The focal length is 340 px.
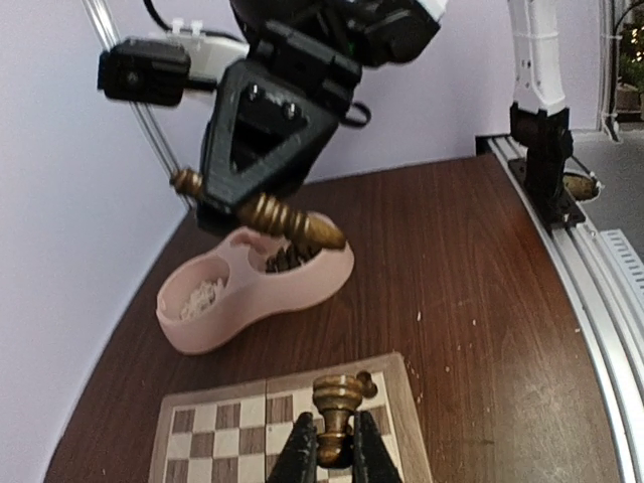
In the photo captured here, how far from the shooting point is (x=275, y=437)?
28.5 centimetres

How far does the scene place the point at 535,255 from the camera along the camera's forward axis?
0.39 metres

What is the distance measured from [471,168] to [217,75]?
1.708 feet

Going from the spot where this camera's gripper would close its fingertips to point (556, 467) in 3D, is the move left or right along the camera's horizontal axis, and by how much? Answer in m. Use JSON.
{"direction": "right", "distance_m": 0.192}

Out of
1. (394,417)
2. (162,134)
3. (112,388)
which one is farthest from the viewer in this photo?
(162,134)

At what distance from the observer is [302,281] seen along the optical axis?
0.42m

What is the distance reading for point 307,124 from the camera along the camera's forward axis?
15.9cm

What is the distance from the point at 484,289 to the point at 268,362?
0.898 ft

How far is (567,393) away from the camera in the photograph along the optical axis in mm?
250

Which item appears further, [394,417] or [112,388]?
[112,388]

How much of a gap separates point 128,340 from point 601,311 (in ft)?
2.22

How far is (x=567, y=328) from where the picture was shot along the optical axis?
29.9 centimetres

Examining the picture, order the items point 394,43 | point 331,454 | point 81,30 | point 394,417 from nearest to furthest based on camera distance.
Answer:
point 331,454, point 394,43, point 394,417, point 81,30

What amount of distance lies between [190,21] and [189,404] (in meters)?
0.69

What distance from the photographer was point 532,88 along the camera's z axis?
345 mm

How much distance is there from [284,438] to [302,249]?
0.919ft

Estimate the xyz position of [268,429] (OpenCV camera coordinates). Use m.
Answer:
(-0.061, 0.172, 0.293)

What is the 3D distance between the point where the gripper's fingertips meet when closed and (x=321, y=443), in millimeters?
11

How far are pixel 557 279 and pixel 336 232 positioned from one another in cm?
33.8

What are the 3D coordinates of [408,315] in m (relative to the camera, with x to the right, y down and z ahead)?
(0.089, 0.075, 0.384)

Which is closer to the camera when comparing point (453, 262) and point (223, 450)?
point (223, 450)

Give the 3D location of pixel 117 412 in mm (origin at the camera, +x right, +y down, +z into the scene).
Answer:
(-303, 228, 377)

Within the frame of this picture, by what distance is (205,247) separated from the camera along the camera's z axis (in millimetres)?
634

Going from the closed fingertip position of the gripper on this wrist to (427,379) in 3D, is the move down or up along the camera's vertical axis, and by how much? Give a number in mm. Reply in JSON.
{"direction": "down", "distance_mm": 76}

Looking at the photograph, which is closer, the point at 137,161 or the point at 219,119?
the point at 219,119

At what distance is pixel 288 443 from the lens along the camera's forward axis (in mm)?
74

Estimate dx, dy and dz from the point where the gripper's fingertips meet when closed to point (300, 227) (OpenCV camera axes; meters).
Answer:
(-0.015, -0.063, 0.053)
